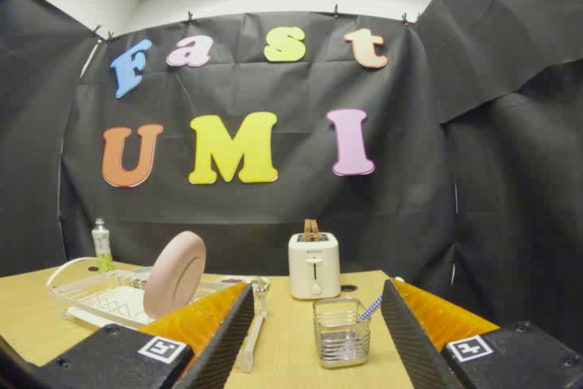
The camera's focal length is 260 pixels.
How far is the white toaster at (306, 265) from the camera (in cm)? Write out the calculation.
Real span ≈ 11.5 cm
Endpoints: (288, 266), (338, 264)
Span in pixels = √((338 − 288)² + (266 − 264)²) = 50 px
Distance from the camera = focal length × real span ÷ span in pixels = 260 × 11.5 ÷ 50 = 59.8 cm
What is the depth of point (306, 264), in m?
0.56
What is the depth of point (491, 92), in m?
0.69
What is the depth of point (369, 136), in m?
0.98
